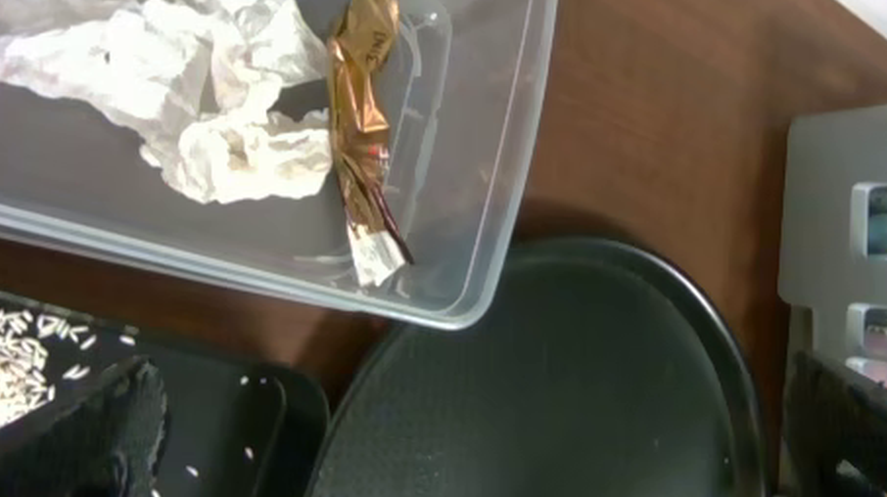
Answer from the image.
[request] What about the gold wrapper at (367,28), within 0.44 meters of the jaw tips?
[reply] Yep
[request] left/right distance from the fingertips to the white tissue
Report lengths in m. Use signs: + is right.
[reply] -0.143
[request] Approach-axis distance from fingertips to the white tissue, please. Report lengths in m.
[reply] 0.194
